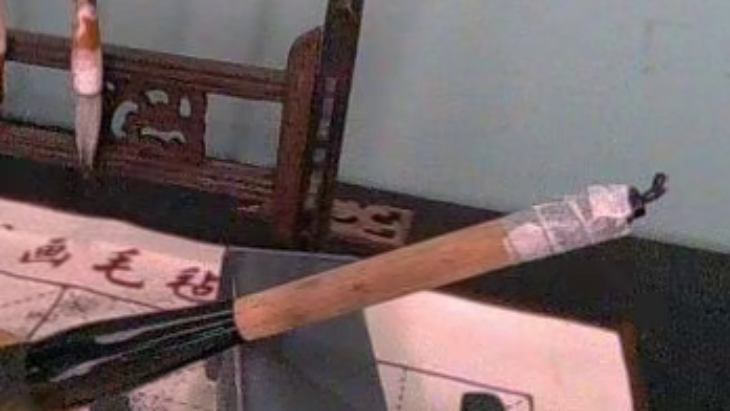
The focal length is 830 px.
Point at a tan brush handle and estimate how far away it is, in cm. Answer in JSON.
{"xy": [580, 221], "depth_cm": 21.5}
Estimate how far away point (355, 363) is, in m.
0.254
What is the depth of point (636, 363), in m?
0.345
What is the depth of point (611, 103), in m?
0.418
